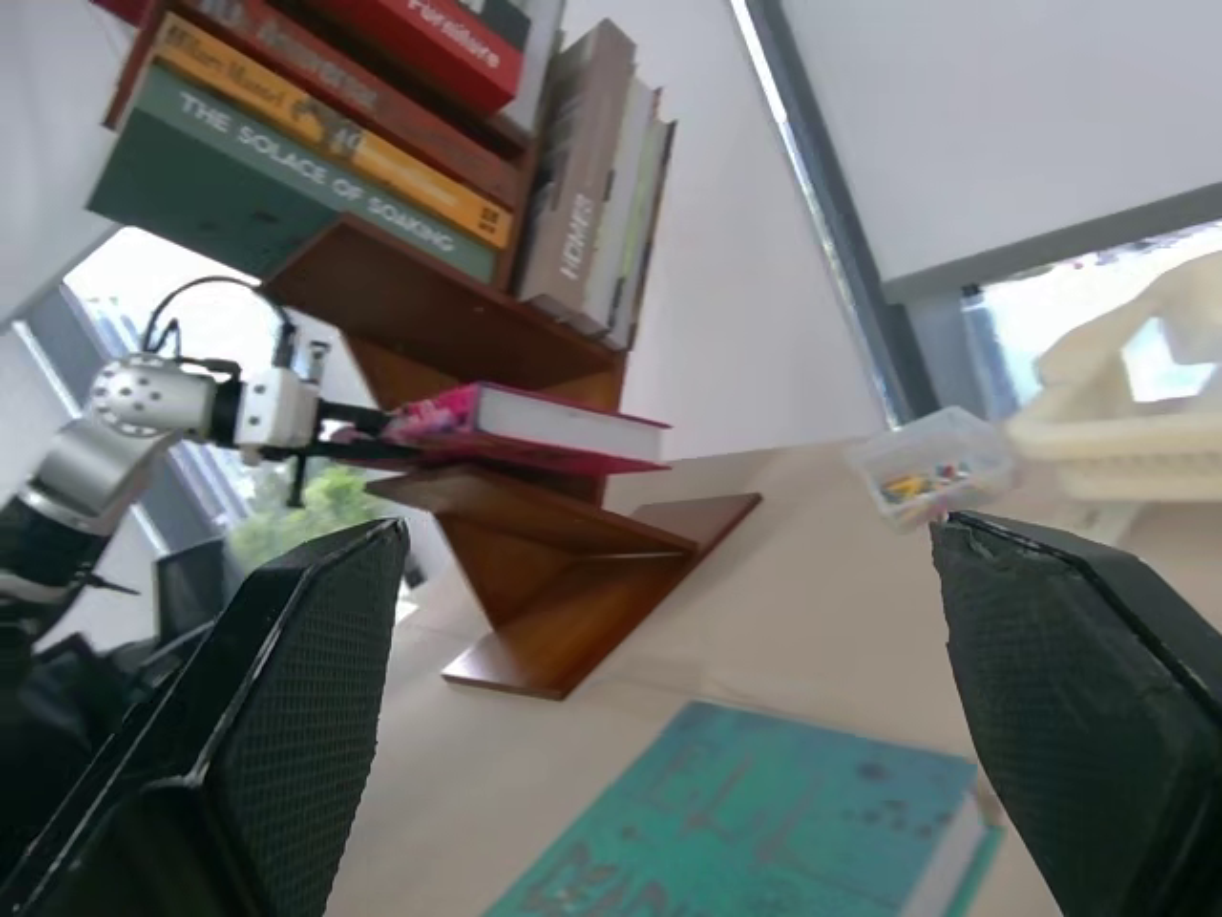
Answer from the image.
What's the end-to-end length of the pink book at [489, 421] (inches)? 7 inches
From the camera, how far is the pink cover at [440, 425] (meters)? 0.48 meters
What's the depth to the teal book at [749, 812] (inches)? 13 inches
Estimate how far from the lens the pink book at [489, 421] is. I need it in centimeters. 45 centimeters
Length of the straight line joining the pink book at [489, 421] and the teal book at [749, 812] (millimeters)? 255 millimeters
